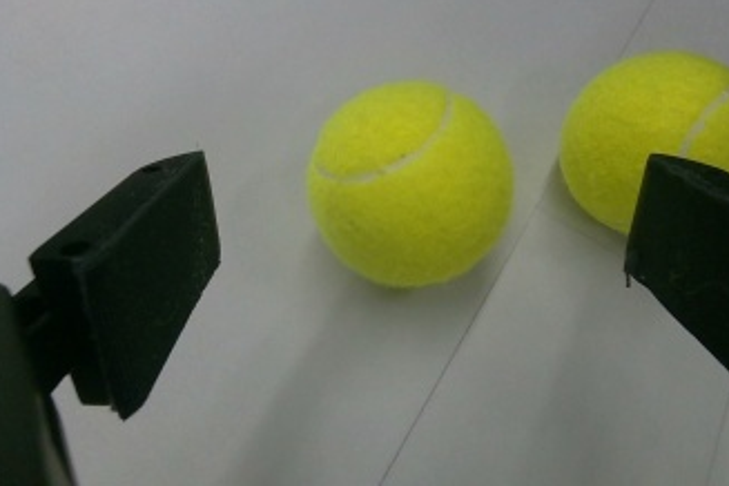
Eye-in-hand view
(1) Does the tennis ball at 411,170 measure wider than 3 cm across?
[A] Yes [B] No
Solution: A
(2) Quick one: depth of the tennis ball at 411,170?
[A] 25.7 cm [B] 3.4 cm [C] 13.1 cm [D] 6.7 cm
Solution: C
